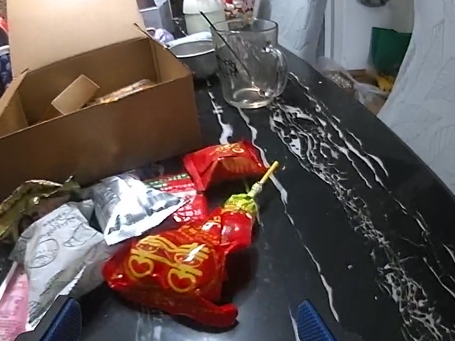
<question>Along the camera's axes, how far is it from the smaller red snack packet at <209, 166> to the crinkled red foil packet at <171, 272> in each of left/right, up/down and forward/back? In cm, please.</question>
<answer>Left 2.9 cm, down 7.7 cm, back 9.3 cm.</answer>
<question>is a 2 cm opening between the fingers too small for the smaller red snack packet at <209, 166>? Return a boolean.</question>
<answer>True</answer>
